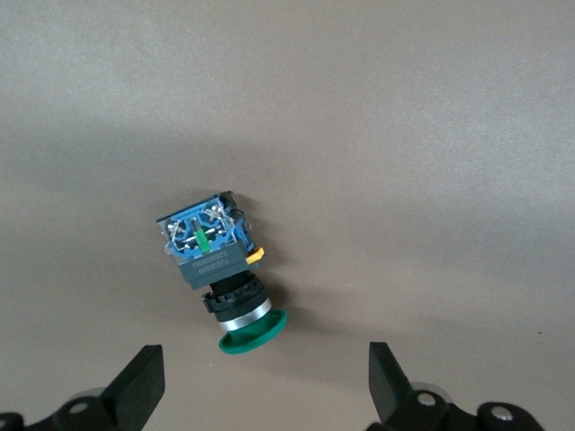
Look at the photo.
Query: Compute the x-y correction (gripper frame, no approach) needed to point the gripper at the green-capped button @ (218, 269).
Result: Left: 24 mm and up: 37 mm
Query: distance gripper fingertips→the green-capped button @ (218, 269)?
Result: Roughly 45 mm
